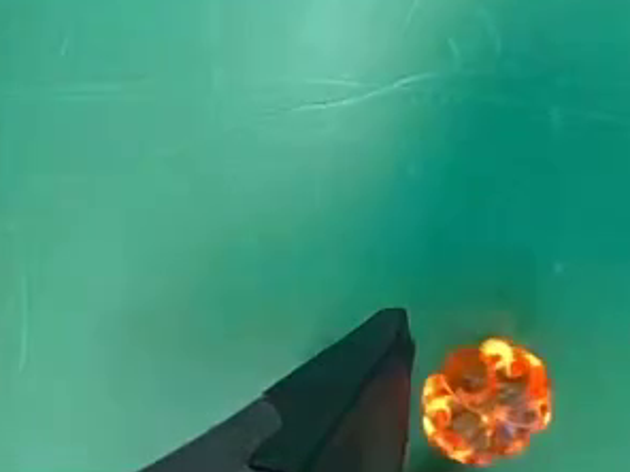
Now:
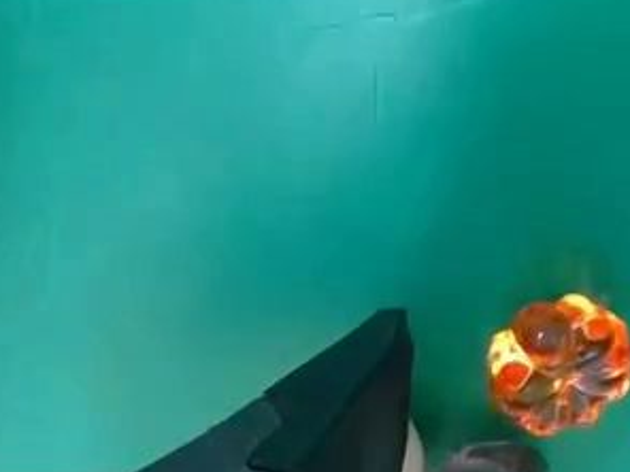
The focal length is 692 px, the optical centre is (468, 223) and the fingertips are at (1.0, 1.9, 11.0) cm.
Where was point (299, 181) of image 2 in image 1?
[243, 245]
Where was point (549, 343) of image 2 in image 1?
[474, 383]
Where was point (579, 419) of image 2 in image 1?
[508, 450]
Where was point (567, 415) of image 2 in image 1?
[496, 447]
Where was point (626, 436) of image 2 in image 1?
[553, 464]
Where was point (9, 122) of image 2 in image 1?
out of view
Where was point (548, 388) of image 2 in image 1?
[477, 422]
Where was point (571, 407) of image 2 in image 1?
[499, 439]
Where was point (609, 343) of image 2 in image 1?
[527, 379]
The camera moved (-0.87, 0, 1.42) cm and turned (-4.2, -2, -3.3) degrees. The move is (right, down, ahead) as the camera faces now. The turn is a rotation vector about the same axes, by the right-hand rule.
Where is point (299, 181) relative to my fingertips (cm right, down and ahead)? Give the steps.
Match in image 1: (243, 245)
Lens distortion: small
Without the rotation = (243, 245) rotated by (4.2, 2, 3.3) degrees = (270, 182)
Parallax in x = 270 - 299 = -29 px
Pixels from centre = 270 - 468 = -198 px
Depth = (focal length * move right - pixels from centre * move ahead) / parallax = (692 * (-0.87) - (-198) * 1.42) / (-29) = (-602.04 - (-281.16)) / (-29) = -320.88 / (-29) = 11.1 cm
Right of the camera = (x - centre x) * depth / focal length = (299 - 468) * 11.1 / 692 = -2.7 cm
Down from the camera = (y - centre y) * depth / focal length = (181 - 223) * 11.1 / 692 = -0.7 cm
Offset = (right, down, depth) - fingertips = (-2.7, -0.7, 11.1) - (1.0, 1.9, 11.0) = (-3.7, -2.6, 0.1) cm
Between the fingers? no
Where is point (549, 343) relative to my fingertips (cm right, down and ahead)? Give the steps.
Match in image 1: (474, 383)
Lens distortion: small
Without the rotation = (474, 383) rotated by (4.2, 2, 3.3) degrees = (490, 331)
Parallax in x = 490 - 549 = -59 px
Pixels from centre = 490 - 468 = 22 px
Depth = (focal length * move right - pixels from centre * move ahead) / parallax = (692 * (-0.87) - 22 * 1.42) / (-59) = (-602.04 - 31.24) / (-59) = -633.28 / (-59) = 10.7 cm
Right of the camera = (x - centre x) * depth / focal length = (549 - 468) * 10.7 / 692 = 1.3 cm
Down from the camera = (y - centre y) * depth / focal length = (343 - 223) * 10.7 / 692 = 1.9 cm
Offset = (right, down, depth) - fingertips = (1.3, 1.9, 10.7) - (1.0, 1.9, 11.0) = (0.3, 0.0, -0.3) cm
Between the fingers? yes
